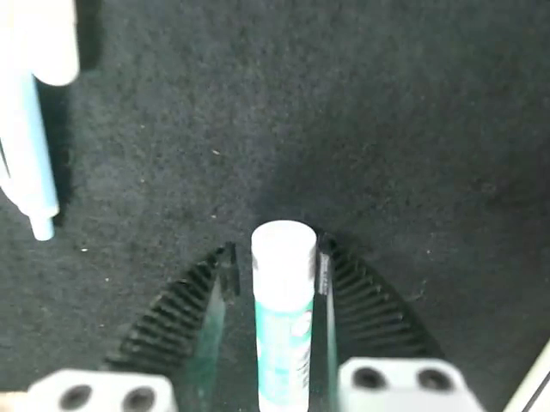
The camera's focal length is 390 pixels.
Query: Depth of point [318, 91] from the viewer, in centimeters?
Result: Point [318, 91] lies at roughly 10.8 cm from the camera.
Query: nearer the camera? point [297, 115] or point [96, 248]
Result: Looking at point [297, 115] and point [96, 248], what sits nearer the lens is point [297, 115].
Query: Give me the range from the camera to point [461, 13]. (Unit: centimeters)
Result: In this image, the depth of point [461, 13] is roughly 9.7 cm.
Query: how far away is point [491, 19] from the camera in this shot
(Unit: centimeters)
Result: In camera coordinates, point [491, 19] has a depth of 9.7 cm.
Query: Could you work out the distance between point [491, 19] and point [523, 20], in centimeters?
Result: Taking depth into account, point [491, 19] and point [523, 20] are 0.8 cm apart.
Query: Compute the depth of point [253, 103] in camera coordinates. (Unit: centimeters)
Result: From the lens, point [253, 103] is about 11.0 cm away.
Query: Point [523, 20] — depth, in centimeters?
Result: Looking through the camera, point [523, 20] is about 9.7 cm away.
